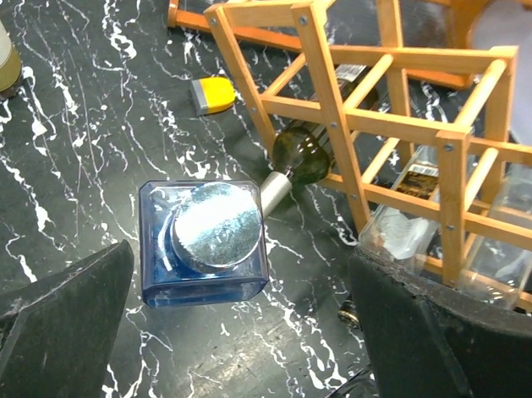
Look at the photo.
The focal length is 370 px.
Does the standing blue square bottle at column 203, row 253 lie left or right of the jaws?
left
